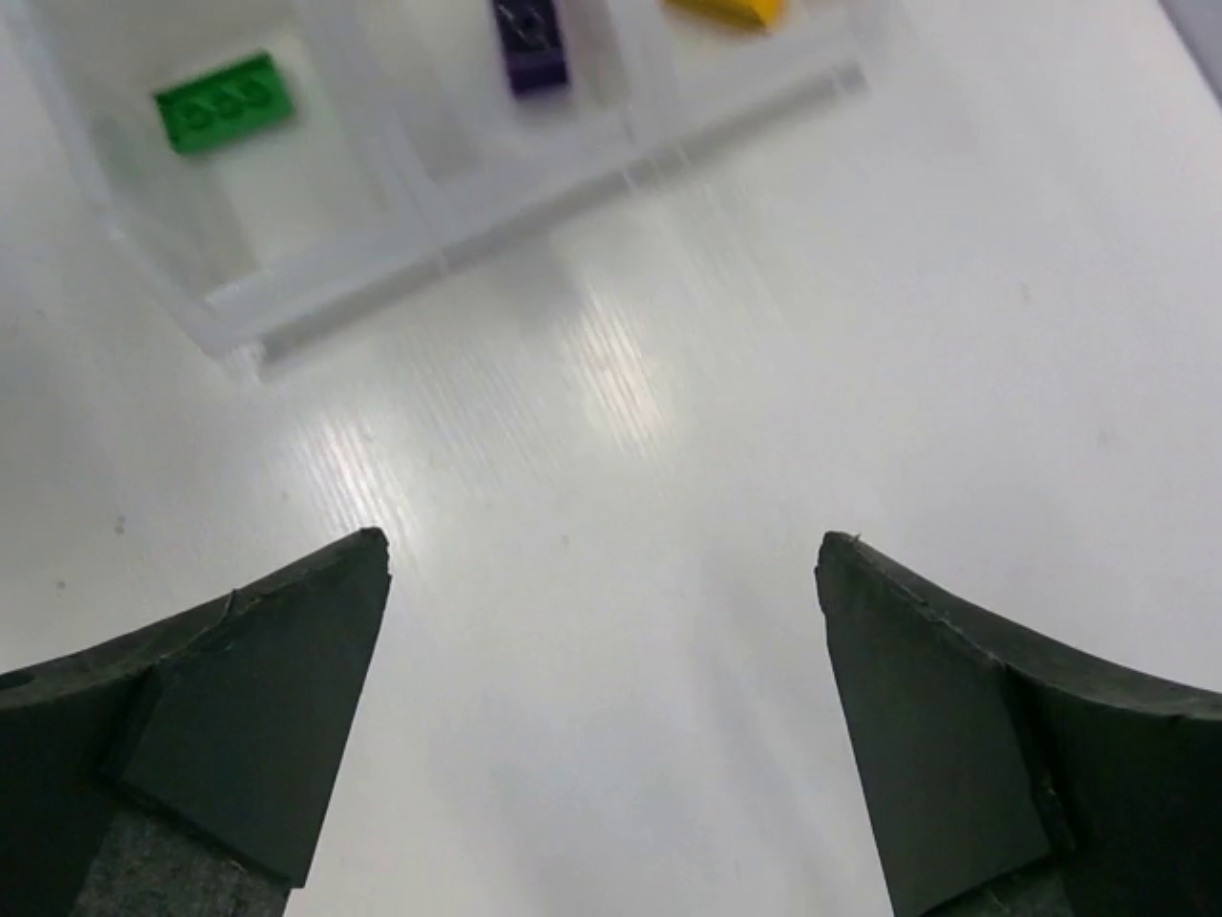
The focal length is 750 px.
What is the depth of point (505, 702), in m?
0.365
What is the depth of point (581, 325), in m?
0.382
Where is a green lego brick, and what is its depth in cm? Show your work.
Pixel: (235, 100)
Edge pixels: (166, 127), (284, 82)
Size in the image = √((284 - 166)² + (127 - 82)²) = 126 px
True size ≈ 6.4 cm
Depth = focal length × true size / size in the image = 750 × 6.4 / 126 = 38.1 cm
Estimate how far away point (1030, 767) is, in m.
0.070
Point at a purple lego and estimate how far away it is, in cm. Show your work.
Pixel: (527, 33)
Edge pixels: (502, 49), (562, 37)
Size in the image = √((562 - 502)² + (49 - 37)²) = 61 px
True size ≈ 2.9 cm
Depth = focal length × true size / size in the image = 750 × 2.9 / 61 = 35.7 cm
